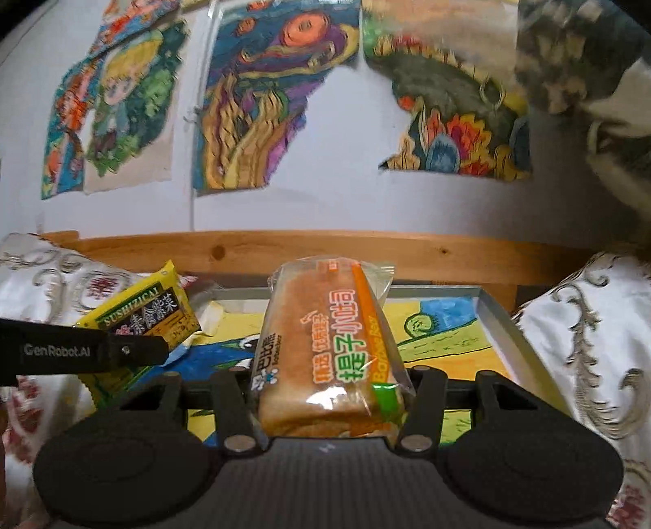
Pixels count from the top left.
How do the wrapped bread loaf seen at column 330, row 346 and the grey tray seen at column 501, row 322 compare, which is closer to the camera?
wrapped bread loaf

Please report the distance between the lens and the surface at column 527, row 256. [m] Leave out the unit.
0.324

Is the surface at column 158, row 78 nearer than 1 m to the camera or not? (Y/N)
Y

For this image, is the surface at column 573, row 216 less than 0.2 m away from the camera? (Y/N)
N

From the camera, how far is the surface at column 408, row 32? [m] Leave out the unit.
0.333

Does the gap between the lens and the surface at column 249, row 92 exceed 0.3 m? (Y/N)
Y

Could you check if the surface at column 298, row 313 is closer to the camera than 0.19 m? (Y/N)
Y

